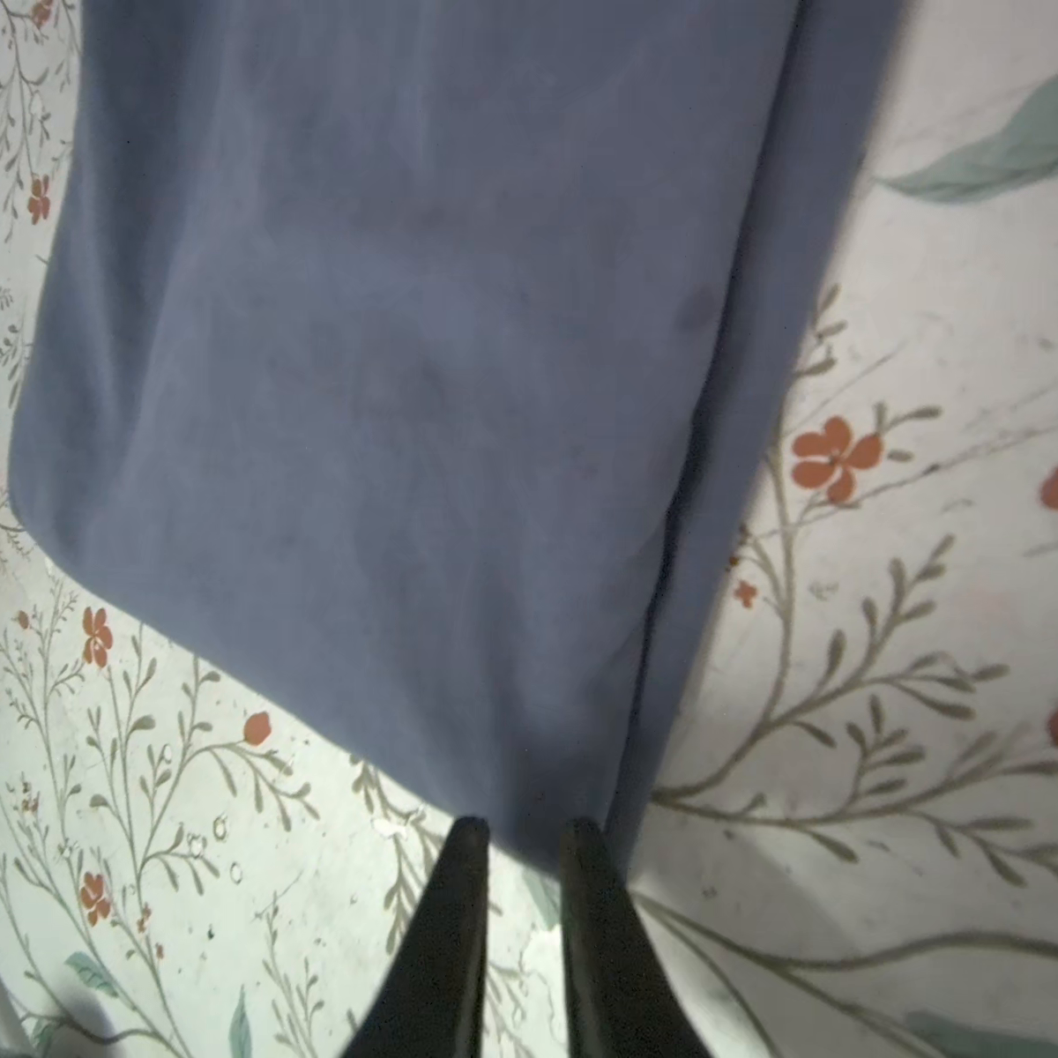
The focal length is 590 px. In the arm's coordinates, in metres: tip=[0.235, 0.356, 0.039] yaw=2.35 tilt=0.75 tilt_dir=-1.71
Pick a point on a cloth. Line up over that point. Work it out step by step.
Cloth: pixel (416, 244)
Spot straight below the gripper: (584, 811)
Error right in the image ≈ -0.020 m
Error up in the image ≈ 0.099 m
Image right, in the arm's axes = (cos(yaw), sin(yaw)) = (cos(2.35), sin(2.35)) = (-0.703, 0.711)
Image up, in the arm's axes = (-sin(yaw), cos(yaw)) = (-0.711, -0.703)
Move = error right * image right + error up * image up = -0.020 * (-0.703, 0.711) + 0.099 * (-0.711, -0.703) = (-0.056, -0.084) m
Goal = tip + move = (0.235, 0.356) + (-0.056, -0.084) = (0.179, 0.272) m
Distance to move = sqrt((-0.056)^2 + (-0.084)^2) = 0.101 m
Lined up already (within 0.02 m)? 0.101 >= 0.02, so no
